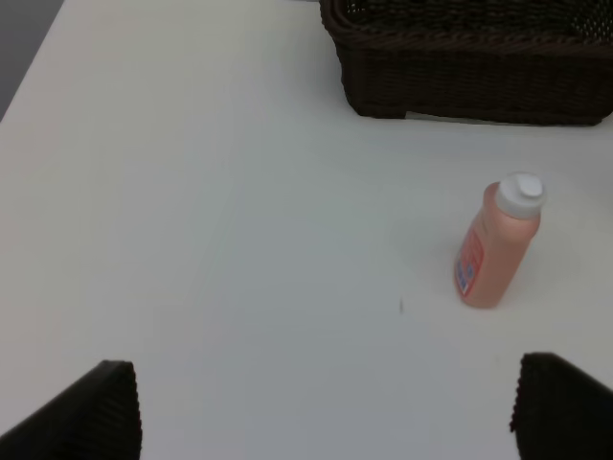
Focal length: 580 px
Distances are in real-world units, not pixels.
- need distance the point at 216,359 to the point at 589,140
No need to be exact. Write numbers in words.
- thirty-eight centimetres
- need distance the point at 363,48 to the upright pink bottle near 498,249
No need to be exact. Write numbers in words.
- twenty centimetres
- need distance the point at 188,168 to the point at 354,376
No need to be exact. Write numbers in words.
- twenty-three centimetres
